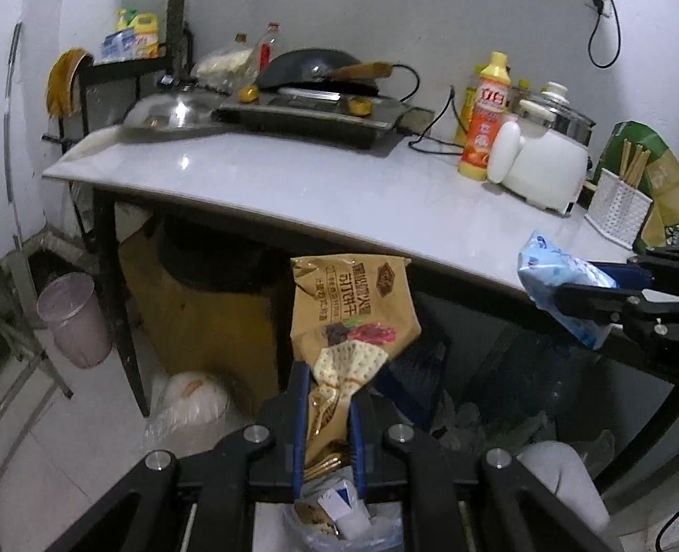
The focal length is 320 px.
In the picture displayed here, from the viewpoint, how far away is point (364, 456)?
6.9 cm

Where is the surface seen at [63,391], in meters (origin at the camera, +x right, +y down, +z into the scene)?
(-0.903, 0.373, 0.705)

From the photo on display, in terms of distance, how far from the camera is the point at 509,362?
740 mm

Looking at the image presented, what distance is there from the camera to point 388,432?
7.4 centimetres

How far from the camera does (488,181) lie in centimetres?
52.0

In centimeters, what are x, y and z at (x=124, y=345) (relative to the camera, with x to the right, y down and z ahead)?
(-48.2, 15.2, 58.7)

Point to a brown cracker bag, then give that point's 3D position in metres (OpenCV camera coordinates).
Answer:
(350, 318), at (0.005, 0.019, 0.140)

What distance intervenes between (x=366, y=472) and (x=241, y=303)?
531 millimetres

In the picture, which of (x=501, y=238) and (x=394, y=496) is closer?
(x=394, y=496)

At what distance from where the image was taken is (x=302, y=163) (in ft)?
1.407

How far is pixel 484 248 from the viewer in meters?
0.302

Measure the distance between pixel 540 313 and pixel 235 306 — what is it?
496 mm

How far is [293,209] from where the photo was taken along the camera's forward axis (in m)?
0.307

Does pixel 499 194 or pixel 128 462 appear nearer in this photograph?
pixel 499 194

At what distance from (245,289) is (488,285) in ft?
1.334

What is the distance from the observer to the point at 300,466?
0.219ft

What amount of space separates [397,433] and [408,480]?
0.048 feet

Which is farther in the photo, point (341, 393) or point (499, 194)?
point (499, 194)

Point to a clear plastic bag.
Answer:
[353,526]
